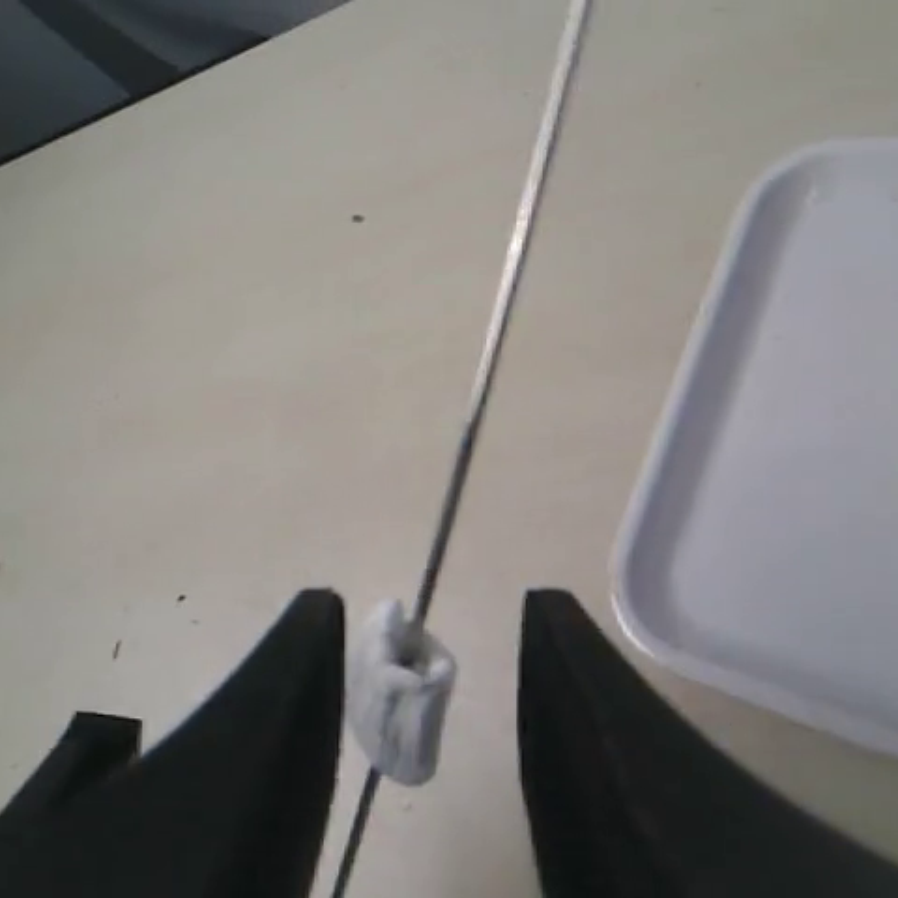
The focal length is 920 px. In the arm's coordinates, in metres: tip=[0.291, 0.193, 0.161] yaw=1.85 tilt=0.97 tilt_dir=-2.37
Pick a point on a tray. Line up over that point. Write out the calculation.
Tray: pixel (825, 560)
Spot straight below the gripper: (795, 778)
Error right in the image ≈ 0.018 m
Error up in the image ≈ 0.060 m
Image right, in the arm's axes = (cos(yaw), sin(yaw)) = (cos(1.85), sin(1.85)) = (-0.276, 0.961)
Image up, in the arm's axes = (-sin(yaw), cos(yaw)) = (-0.961, -0.276)
Move = error right * image right + error up * image up = 0.018 * (-0.276, 0.961) + 0.060 * (-0.961, -0.276) = (-0.063, 0.001) m
Target = tip + move = (0.291, 0.193) + (-0.063, 0.001) = (0.228, 0.194) m
Length of the move = sqrt((-0.063)^2 + 0.001^2) = 0.063 m
Lined up before moving (within 0.02 m)? 0.063 >= 0.02, so no
